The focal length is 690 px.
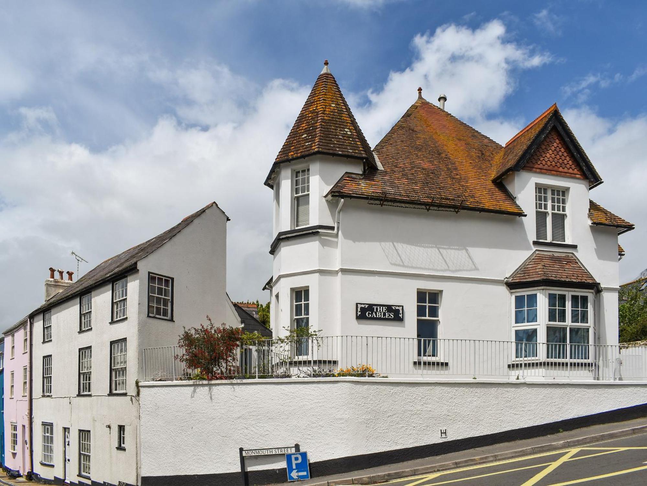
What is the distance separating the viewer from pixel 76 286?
28172mm

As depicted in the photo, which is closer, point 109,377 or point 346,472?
point 346,472

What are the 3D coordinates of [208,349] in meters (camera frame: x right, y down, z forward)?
(-2.87, 2.65, 17.27)

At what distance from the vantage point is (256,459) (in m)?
16.3

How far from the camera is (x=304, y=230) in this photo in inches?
766

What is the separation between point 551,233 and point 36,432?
72.8 ft

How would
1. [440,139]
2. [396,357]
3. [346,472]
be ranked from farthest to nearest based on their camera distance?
[440,139] > [396,357] > [346,472]

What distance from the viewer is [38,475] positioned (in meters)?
28.6

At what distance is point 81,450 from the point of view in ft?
76.7

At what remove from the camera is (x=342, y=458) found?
15.7 meters

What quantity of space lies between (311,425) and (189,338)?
3971 millimetres

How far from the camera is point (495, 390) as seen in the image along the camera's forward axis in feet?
55.8

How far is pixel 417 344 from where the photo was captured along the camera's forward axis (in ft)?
62.9

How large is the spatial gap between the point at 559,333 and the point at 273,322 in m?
8.27

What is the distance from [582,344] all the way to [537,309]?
152 cm

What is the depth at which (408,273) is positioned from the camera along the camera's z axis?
19562 mm

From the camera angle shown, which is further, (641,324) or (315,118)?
(641,324)

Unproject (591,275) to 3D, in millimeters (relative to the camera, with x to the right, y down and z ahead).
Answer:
(7985, 977, 20562)

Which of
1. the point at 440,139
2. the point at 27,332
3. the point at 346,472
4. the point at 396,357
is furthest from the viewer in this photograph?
the point at 27,332

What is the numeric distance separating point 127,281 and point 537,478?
12.9 m

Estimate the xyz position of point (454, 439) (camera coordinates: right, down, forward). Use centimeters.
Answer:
(312, 470, 1652)

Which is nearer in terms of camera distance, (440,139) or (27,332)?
(440,139)

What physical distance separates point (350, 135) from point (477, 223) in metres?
4.58
